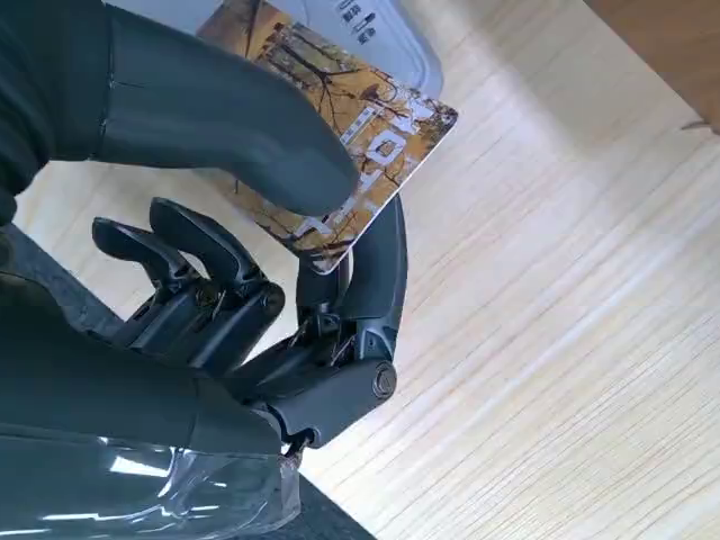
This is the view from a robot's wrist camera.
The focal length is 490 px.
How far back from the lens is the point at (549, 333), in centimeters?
Looks like 20.9 centimeters.
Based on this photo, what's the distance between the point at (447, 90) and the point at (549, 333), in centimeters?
Around 10.9 centimeters, point to point.
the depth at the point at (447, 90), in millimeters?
181 millimeters.
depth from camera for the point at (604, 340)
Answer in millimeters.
It's 211 millimeters away.
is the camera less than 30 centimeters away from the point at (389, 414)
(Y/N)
Y.
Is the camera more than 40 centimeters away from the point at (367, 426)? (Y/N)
N.
